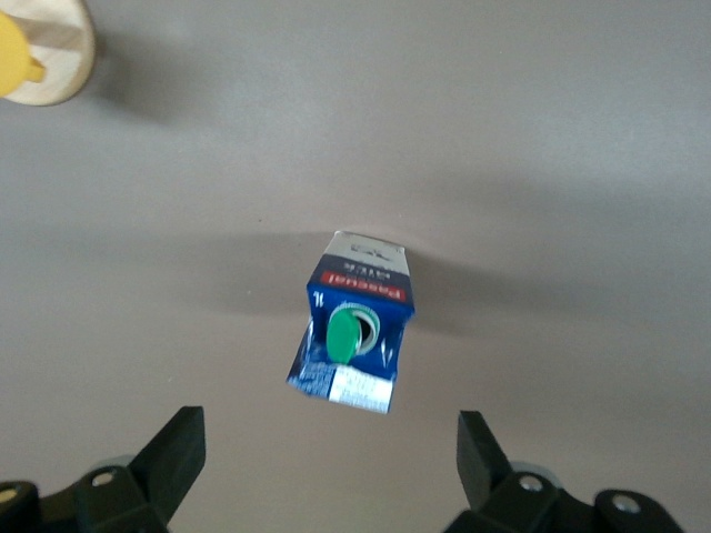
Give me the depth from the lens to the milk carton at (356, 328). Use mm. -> 260 millimeters
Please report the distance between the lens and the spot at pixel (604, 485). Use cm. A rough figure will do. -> 52 centimeters
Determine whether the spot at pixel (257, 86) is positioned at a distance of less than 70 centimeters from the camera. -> Yes
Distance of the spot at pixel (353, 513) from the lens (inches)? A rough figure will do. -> 22 inches
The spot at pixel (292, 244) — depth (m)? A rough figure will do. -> 0.46 meters
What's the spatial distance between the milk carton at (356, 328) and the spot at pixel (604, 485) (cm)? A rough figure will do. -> 46 centimeters
